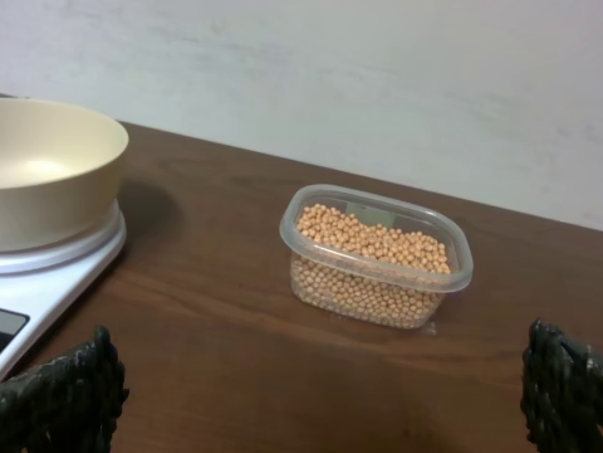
Operator: Next, the distance between point x=383, y=399 and point x=300, y=130. Give it in inches. Format: JSON
Robot: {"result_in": 16.4}
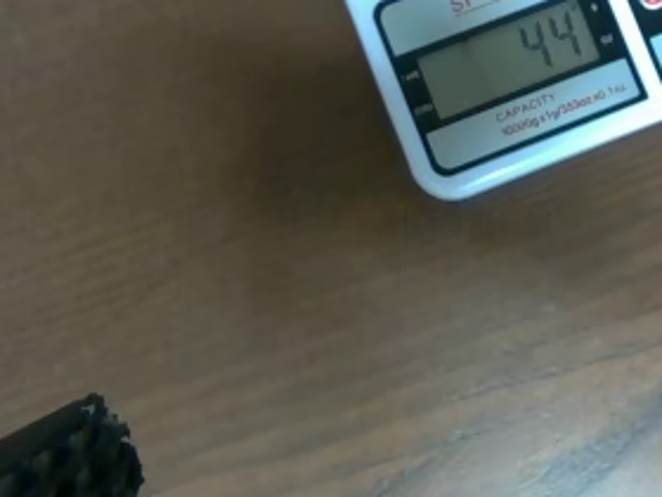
Operator: Next, the distance between point x=653, y=204 and point x=280, y=410. Give it in inches. Format: JSON
Robot: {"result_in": 5.0}
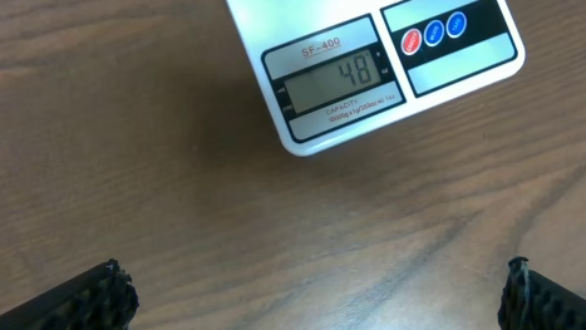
Operator: Next, the distance between point x=412, y=83 and point x=516, y=64. Give it in inches. Format: JSON
Robot: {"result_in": 2.6}
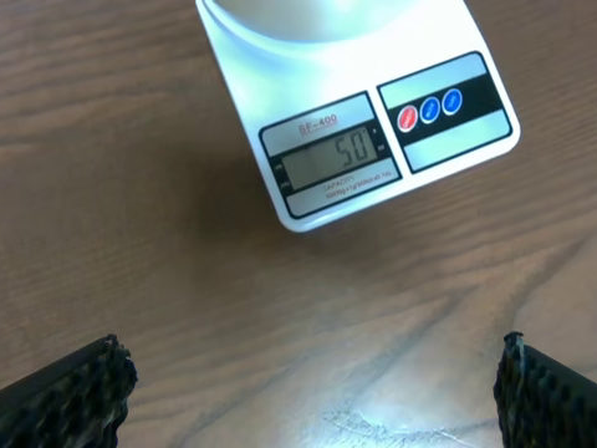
Operator: Next, the distance between point x=302, y=301 and point x=268, y=344. Give it in inches. Format: JSON
Robot: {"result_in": 1.2}
